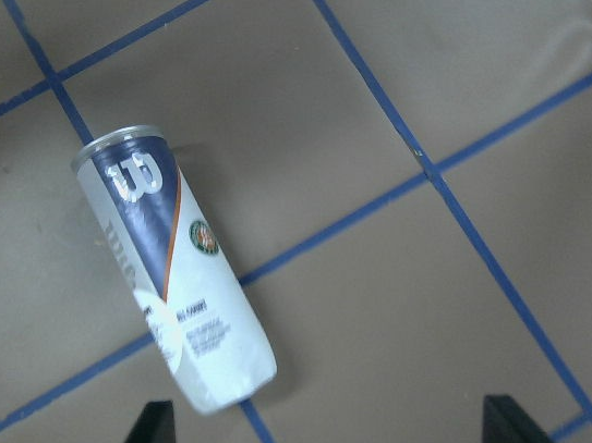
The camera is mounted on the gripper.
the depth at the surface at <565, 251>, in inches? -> 17.2 inches
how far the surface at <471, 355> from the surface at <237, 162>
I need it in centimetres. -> 25.5 centimetres
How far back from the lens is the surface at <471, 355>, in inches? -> 16.6 inches
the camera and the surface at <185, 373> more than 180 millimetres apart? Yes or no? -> yes
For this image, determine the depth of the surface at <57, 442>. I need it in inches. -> 15.7 inches
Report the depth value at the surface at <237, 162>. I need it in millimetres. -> 436 millimetres
